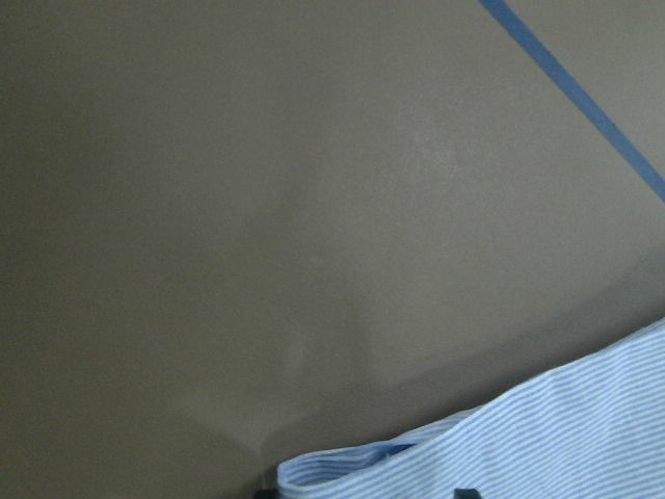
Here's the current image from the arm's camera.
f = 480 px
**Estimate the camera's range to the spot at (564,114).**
About 220 mm.

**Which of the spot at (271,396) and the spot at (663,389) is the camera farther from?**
The spot at (663,389).

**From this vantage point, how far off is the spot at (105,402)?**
About 138 mm.

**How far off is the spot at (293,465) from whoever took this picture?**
About 157 mm.

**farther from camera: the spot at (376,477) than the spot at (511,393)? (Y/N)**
N.

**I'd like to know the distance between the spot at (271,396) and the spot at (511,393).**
About 90 mm.

